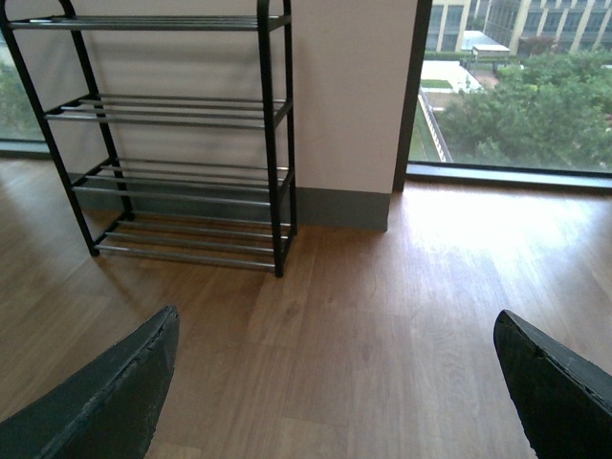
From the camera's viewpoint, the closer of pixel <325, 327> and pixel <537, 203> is pixel <325, 327>.
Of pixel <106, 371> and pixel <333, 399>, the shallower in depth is pixel <106, 371>.
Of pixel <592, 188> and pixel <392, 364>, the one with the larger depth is pixel <592, 188>.
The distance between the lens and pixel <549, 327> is 77.4 cm.
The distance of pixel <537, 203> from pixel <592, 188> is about 26.4 cm.
